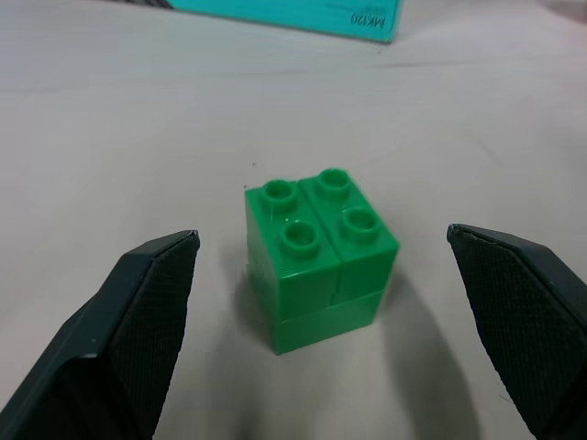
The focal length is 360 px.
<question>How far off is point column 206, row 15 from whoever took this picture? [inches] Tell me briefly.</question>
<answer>Its depth is about 13.3 inches.</answer>
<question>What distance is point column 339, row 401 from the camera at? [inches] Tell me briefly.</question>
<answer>Close to 4.0 inches.</answer>
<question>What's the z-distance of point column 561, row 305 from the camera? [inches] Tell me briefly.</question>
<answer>2.4 inches from the camera.</answer>
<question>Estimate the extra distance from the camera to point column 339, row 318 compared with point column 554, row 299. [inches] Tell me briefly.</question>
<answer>Something like 1.9 inches.</answer>
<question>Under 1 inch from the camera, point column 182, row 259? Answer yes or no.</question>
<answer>no</answer>
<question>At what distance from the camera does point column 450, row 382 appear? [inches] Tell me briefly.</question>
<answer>That's 4.2 inches.</answer>
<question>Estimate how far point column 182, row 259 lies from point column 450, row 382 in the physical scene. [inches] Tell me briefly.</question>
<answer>I'd say 3.4 inches.</answer>
